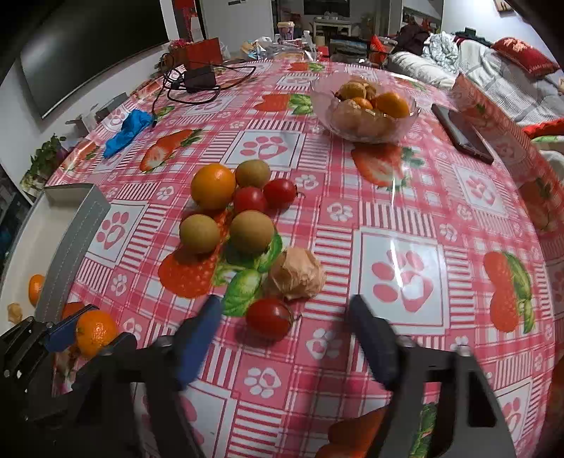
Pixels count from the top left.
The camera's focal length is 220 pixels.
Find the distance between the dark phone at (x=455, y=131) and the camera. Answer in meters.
0.220

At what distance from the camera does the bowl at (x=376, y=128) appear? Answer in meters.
0.175

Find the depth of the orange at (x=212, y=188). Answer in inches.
5.7

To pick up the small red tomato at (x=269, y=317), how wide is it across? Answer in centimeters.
2.3

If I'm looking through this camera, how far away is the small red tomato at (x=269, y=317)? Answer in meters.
0.102

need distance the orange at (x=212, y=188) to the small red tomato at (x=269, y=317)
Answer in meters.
0.097

